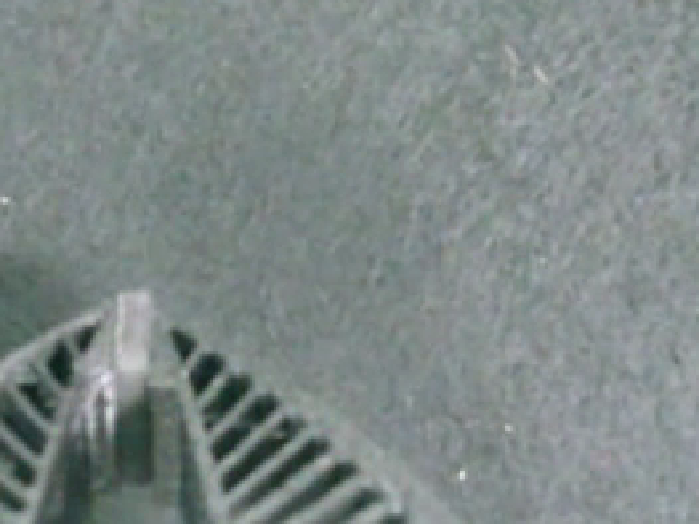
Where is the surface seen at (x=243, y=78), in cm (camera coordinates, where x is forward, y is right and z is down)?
(14.1, -1.2, -2.2)

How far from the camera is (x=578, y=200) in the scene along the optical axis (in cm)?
14.0

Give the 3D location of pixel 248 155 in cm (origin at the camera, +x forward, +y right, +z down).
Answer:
(14.0, -1.2, -1.2)

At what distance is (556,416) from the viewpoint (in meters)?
0.139

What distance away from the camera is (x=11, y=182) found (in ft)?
0.460

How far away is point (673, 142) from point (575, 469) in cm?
3.8

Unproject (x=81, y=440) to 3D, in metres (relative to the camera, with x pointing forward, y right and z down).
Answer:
(0.112, -0.025, 0.017)

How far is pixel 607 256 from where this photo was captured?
0.459 feet

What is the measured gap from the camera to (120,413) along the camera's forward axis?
0.117m

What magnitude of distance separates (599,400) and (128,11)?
0.070 metres

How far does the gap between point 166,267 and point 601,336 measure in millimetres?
50

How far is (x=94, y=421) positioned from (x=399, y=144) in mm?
49

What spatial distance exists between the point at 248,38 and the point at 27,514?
6.7 centimetres

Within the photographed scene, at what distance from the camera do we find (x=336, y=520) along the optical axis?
97mm

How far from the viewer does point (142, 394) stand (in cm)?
11.7

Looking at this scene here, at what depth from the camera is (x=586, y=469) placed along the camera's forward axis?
0.455 ft

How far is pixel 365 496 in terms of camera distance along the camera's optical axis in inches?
3.89

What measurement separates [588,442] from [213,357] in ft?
0.151
